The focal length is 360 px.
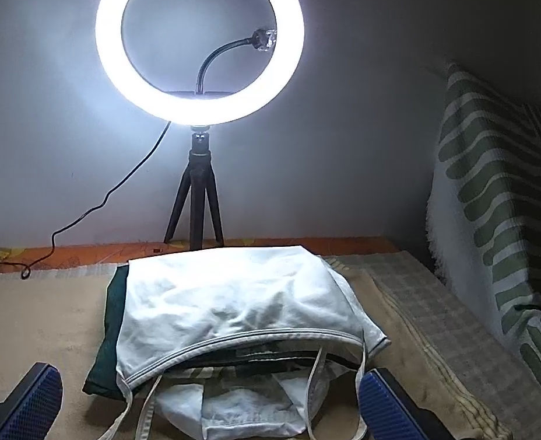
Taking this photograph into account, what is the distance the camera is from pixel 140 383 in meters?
0.29

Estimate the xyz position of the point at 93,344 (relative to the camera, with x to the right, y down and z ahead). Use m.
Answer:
(-0.214, 0.150, 0.377)

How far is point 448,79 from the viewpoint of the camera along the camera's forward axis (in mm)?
733

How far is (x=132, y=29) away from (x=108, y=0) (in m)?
0.07

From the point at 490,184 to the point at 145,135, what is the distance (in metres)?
0.67

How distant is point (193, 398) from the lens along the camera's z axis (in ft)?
1.00

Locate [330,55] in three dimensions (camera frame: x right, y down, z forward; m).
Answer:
(0.124, -0.310, 0.616)

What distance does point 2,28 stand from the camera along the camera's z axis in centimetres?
38.0

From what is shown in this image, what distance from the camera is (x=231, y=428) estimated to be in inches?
11.69

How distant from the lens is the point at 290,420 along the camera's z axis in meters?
0.32

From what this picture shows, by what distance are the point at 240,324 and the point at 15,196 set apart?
1.498 ft

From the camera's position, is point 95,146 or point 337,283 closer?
point 337,283

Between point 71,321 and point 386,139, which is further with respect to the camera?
point 386,139

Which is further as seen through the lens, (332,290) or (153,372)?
(332,290)

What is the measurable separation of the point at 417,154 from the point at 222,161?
0.47m

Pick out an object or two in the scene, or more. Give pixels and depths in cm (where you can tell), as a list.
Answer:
- black tripod (199, 163): 54.6 cm
- dark green folded garment (105, 347): 31.6 cm
- green-striped cushion (508, 202)

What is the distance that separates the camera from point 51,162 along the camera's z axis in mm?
505

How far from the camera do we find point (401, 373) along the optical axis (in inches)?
16.27
